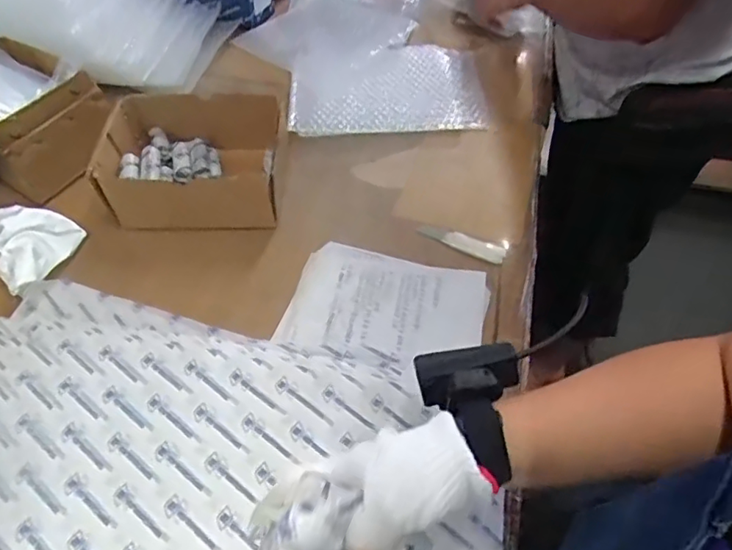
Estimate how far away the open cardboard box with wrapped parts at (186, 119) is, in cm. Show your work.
Opposite edges: (89, 163), (274, 163)
True span ~ 23.2 cm
Span in pixels = 274 - 89 = 185 px
Focal length ~ 560 px
Distance = focal length * true span / span in pixels = 560 * 23.2 / 185 = 70.2 cm
